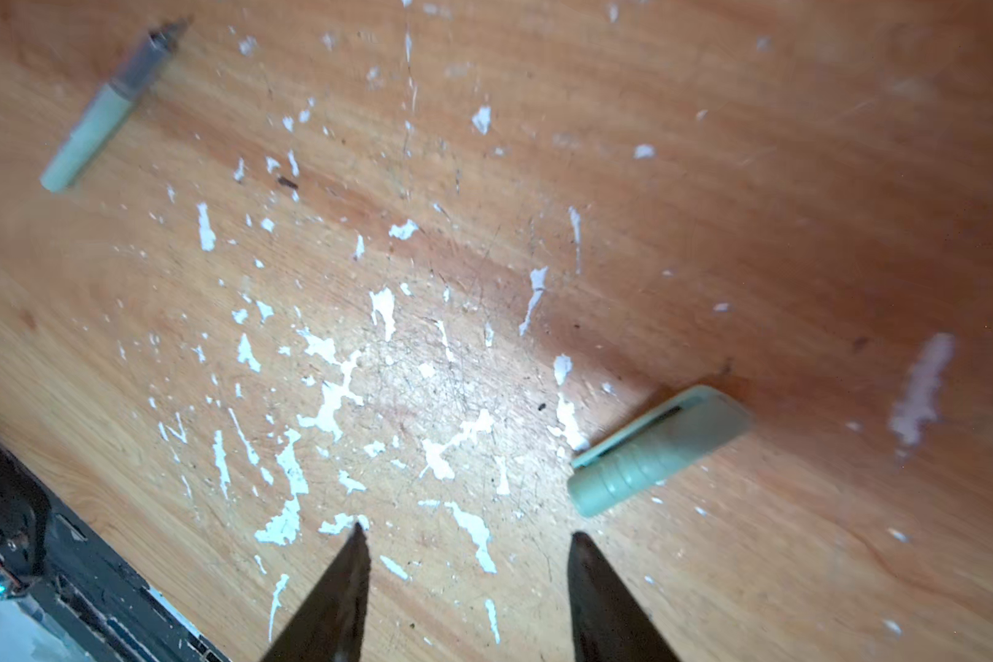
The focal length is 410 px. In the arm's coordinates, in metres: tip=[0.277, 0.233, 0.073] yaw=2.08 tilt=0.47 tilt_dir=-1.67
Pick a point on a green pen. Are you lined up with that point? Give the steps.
Green pen: pixel (119, 92)
Spot straight below the gripper: (527, 436)
Gap right in the picture: about -0.179 m
Gap up in the picture: about 0.123 m
Picture right, in the arm's axes = (cos(yaw), sin(yaw)) = (cos(2.08), sin(2.08)) = (-0.487, 0.873)
Picture up, in the arm's axes = (-sin(yaw), cos(yaw)) = (-0.873, -0.487)
Move = gap right * picture right + gap up * picture up = -0.179 * (-0.487, 0.873) + 0.123 * (-0.873, -0.487) = (-0.020, -0.216) m
Goal = tip + move = (0.277, 0.233) + (-0.020, -0.216) = (0.257, 0.017) m
Distance to move = sqrt((-0.020)^2 + (-0.216)^2) = 0.217 m
Lined up (within 0.02 m)? 0.217 >= 0.02, so no
